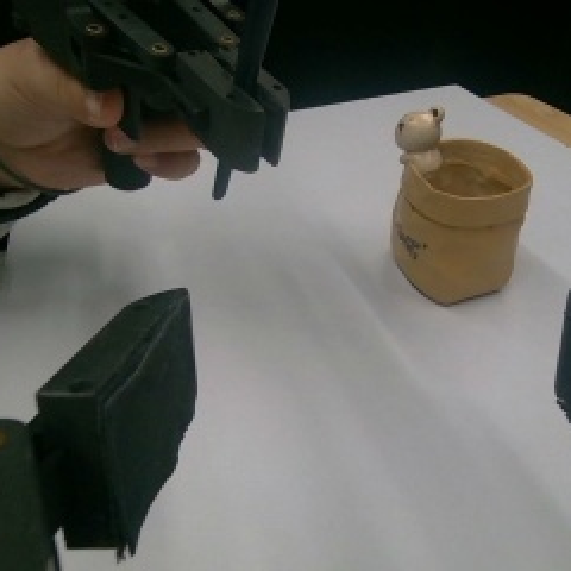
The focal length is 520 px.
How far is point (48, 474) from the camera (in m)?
0.060
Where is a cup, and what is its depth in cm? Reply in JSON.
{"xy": [460, 224], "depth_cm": 28.4}
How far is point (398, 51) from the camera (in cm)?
109.1
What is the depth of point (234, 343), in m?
0.298
